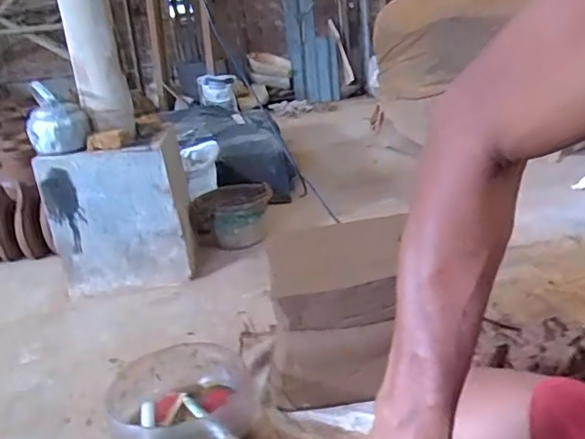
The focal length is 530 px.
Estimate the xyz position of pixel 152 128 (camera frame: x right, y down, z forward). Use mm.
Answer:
(-405, -262, 1530)

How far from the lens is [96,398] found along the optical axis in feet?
3.450

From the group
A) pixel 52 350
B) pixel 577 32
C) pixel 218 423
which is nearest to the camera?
pixel 577 32

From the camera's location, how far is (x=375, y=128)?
291.6cm

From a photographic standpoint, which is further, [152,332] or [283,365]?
[152,332]

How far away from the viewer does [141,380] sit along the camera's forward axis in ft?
3.273

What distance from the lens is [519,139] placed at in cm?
34.2

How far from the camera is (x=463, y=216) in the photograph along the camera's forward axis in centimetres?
38.8

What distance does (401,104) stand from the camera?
247.8cm

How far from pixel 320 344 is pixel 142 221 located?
2.413ft

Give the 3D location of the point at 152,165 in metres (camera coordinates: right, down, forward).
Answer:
(-0.373, -0.144, 1.417)

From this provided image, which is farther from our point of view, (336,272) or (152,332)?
(152,332)

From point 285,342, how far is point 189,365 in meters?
0.218

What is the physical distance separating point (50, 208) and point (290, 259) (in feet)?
2.496

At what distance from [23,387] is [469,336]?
108.6cm

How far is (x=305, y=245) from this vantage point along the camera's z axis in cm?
106.0

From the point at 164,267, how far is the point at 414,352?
1.188 m

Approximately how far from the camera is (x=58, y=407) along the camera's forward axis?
1054 millimetres

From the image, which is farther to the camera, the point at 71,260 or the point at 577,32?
the point at 71,260

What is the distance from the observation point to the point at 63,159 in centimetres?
137.9

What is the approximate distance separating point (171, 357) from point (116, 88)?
2.643ft

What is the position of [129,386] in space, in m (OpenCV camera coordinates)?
(-0.297, 0.305, 0.961)

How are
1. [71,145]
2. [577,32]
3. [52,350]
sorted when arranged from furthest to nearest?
[71,145] > [52,350] > [577,32]
